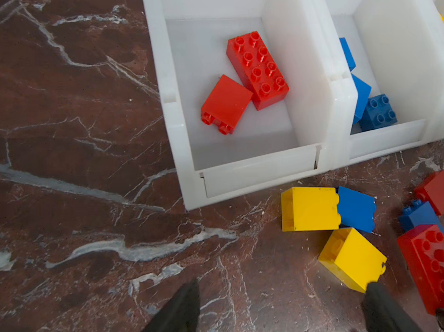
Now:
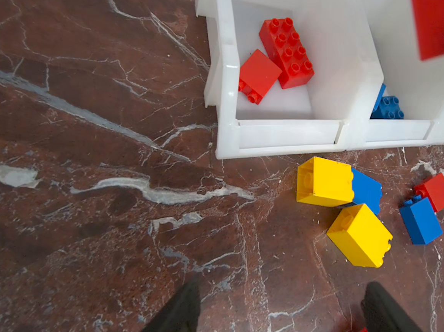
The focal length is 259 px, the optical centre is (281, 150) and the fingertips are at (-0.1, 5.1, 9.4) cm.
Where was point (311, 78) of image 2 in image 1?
[287, 93]
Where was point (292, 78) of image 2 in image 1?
[265, 99]
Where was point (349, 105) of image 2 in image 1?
[323, 128]
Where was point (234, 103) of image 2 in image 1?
[189, 160]
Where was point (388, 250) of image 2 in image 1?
[384, 271]
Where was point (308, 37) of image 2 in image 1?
[279, 47]
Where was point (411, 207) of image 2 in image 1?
[410, 216]
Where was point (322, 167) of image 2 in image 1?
[302, 197]
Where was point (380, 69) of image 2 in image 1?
[353, 82]
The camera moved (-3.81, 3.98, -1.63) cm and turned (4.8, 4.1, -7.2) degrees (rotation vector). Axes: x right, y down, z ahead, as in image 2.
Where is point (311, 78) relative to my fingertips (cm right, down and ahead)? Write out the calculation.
Match in image 1: (287, 93)
Lens distortion: small
Without the rotation = (287, 93) rotated by (-4.8, -4.1, 7.2) degrees = (274, 115)
Parallax in x = 274 − 311 = -37 px
Pixels from centre = 274 − 281 = -7 px
Depth = (focal length × move right − pixels from centre × move ahead) / parallax = (259 × (-3.81) − (-7) × (-1.63)) / (-37) = (-986.79 − 11.41) / (-37) = -998.2 / (-37) = 27.0 cm
Right of the camera ≈ 3.2 cm
Down from the camera ≈ -7.0 cm
Offset = (right, down, depth) − fingertips = (3.2, -7.0, 27.0) − (-0.1, 5.1, 9.4) = (3.3, -12.1, 17.6) cm
Is that point where the fingertips would close? no
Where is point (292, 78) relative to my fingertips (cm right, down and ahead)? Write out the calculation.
Match in image 1: (265, 99)
Lens distortion: small
Without the rotation = (265, 99) rotated by (-4.8, -4.1, 7.2) degrees = (252, 118)
Parallax in x = 252 − 292 = -40 px
Pixels from centre = 252 − 281 = -29 px
Depth = (focal length × move right − pixels from centre × move ahead) / parallax = (259 × (-3.81) − (-29) × (-1.63)) / (-40) = (-986.79 − 47.27) / (-40) = -1034.06 / (-40) = 25.9 cm
Right of the camera ≈ 1.1 cm
Down from the camera ≈ -6.7 cm
Offset = (right, down, depth) − fingertips = (1.1, -6.7, 25.9) − (-0.1, 5.1, 9.4) = (1.2, -11.8, 16.5) cm
Is that point where the fingertips would close? no
